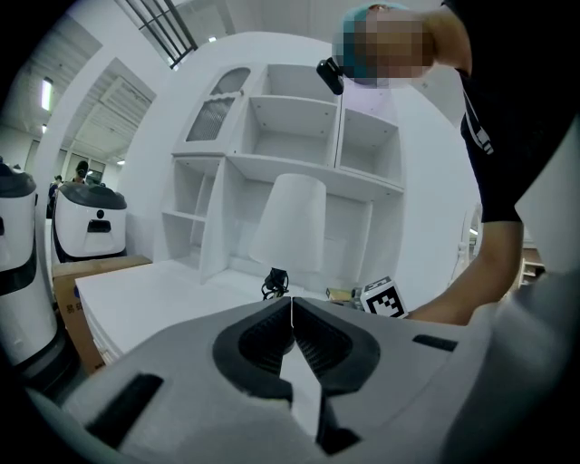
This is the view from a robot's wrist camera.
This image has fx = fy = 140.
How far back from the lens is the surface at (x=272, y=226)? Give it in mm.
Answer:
Around 229 millimetres.
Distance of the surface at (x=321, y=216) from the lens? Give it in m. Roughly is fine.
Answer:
Around 0.24 metres.
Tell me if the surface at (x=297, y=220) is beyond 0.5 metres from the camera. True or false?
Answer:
False.
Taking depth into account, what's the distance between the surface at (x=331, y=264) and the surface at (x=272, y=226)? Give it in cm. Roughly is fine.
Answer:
Around 53 centimetres.
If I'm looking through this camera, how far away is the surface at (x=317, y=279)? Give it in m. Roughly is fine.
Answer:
Around 0.66 metres.
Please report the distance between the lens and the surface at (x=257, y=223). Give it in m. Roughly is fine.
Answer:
Around 0.69 metres.
